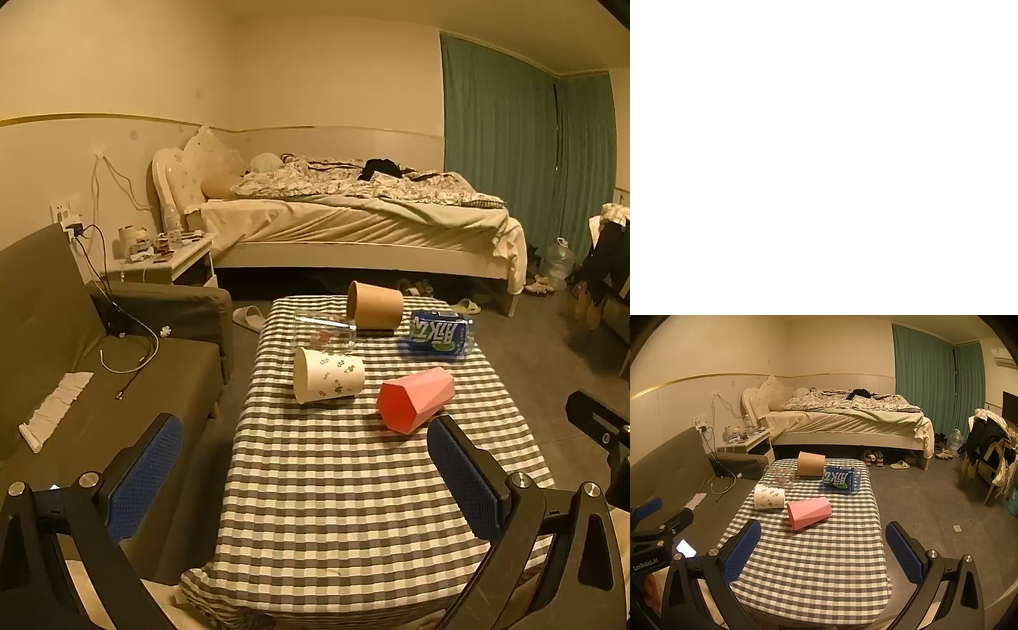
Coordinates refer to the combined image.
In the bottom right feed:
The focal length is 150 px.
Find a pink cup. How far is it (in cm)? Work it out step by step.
Location: (808, 513)
Edges: (789, 516), (831, 508)
Apparent span = sqrt((831 - 789)**2 + (516 - 508)**2) = 43 px
True span ~ 10.0 cm
Depth = focal length * true span / apparent span = 150 * 10.0 / 43 = 34.9 cm
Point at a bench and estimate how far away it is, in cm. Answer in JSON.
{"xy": [814, 564], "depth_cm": 26.2}
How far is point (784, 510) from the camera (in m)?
0.398
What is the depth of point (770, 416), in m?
1.501
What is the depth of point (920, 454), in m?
1.569
